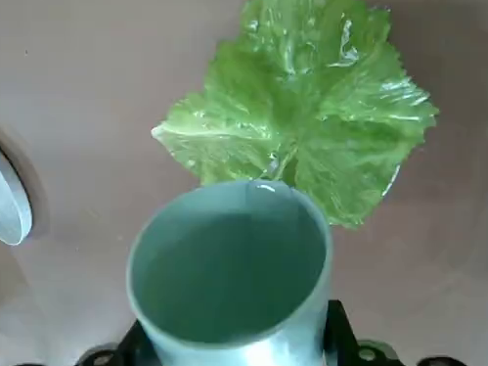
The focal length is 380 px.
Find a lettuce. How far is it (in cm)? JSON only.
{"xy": [309, 103], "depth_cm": 19.3}
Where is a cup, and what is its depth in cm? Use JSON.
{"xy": [231, 264], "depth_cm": 16.5}
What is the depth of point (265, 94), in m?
0.201
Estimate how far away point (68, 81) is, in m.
0.379
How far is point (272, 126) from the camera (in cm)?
20.8
